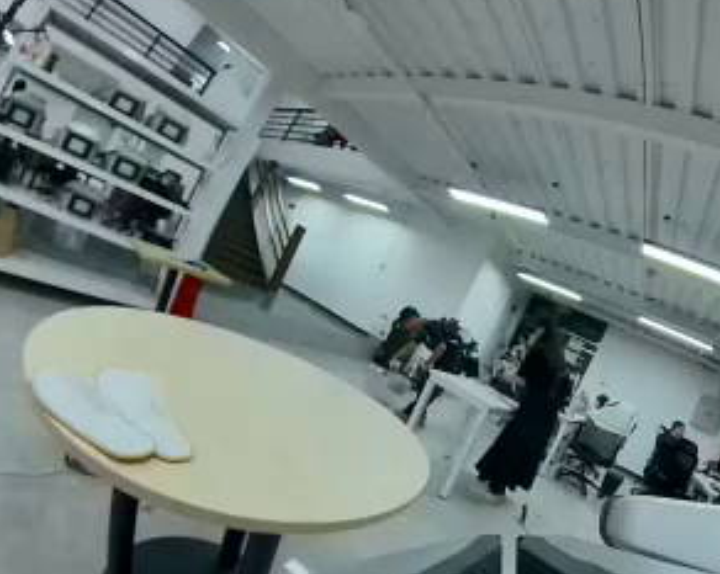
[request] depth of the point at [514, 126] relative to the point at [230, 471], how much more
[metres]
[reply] 2.53
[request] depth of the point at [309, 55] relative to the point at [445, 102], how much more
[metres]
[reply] 0.92
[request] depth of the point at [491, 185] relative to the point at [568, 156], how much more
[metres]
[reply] 1.61
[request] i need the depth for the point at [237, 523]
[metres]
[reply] 0.50
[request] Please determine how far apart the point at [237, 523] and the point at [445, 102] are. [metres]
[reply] 3.32
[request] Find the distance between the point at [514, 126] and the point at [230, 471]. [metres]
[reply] 3.46
